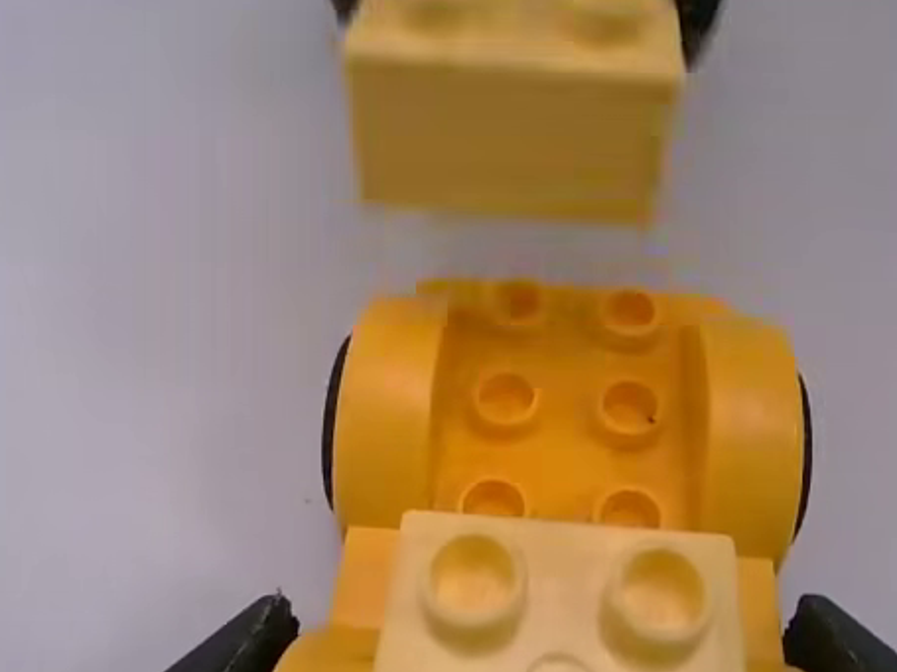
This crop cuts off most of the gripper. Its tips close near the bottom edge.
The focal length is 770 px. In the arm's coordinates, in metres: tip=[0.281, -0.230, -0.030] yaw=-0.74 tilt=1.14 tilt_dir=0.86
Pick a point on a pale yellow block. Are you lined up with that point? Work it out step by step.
Pale yellow block: at (560, 643)
Spot straight below the gripper: (531, 643)
Error right in the picture ≈ 0.004 m
Error up in the picture ≈ -0.010 m
Picture right, in the arm's axes = (cos(yaw), sin(yaw)) = (cos(-0.74), sin(-0.74)) = (0.738, -0.674)
Picture up, in the arm's axes = (-sin(yaw), cos(yaw)) = (0.674, 0.738)
Move = error right · picture right + error up · picture up = 0.004 · (0.738, -0.674) + (-0.010) · (0.674, 0.738) = (-0.004, -0.010) m
Goal = tip + move = (0.281, -0.230) + (-0.004, -0.010) = (0.277, -0.240) m
Length of the move = √((-0.004)² + (-0.010)²) = 0.011 m
Lined up (within 0.02 m)? 0.011 < 0.02, so yes
